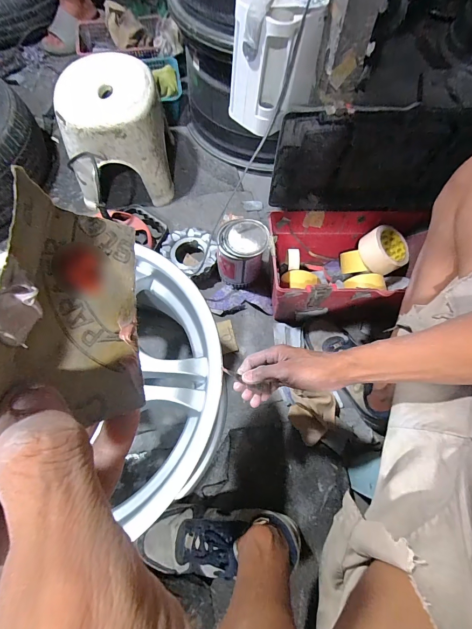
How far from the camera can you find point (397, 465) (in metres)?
0.374

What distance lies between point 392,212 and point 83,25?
110.6 centimetres

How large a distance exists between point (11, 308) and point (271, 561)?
1.532ft

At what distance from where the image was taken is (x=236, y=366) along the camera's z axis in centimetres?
65.0

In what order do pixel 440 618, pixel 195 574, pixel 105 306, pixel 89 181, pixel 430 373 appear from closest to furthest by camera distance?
1. pixel 105 306
2. pixel 440 618
3. pixel 430 373
4. pixel 195 574
5. pixel 89 181

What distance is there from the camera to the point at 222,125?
2.756 ft

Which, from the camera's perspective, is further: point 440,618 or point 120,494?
point 120,494

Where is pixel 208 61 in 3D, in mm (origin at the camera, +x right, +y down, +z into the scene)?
(-62, -582, 699)

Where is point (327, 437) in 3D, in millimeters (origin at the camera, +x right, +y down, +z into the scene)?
(178, 240, 590)

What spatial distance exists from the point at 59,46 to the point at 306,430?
1.430 meters

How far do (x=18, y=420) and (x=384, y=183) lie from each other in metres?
0.696

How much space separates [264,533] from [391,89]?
1.204 metres

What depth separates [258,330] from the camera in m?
0.699

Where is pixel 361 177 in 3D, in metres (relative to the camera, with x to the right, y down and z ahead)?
(0.247, -0.269, 0.597)

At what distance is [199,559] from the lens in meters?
0.465

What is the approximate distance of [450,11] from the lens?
96.5 cm

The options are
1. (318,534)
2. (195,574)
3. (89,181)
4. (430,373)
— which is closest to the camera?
(430,373)

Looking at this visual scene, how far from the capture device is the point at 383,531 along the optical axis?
0.310 metres

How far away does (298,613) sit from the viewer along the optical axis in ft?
1.585

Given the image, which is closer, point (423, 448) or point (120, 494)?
point (423, 448)

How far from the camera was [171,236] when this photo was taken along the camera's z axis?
0.726m

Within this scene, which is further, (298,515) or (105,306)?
(298,515)

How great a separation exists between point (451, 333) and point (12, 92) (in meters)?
1.057
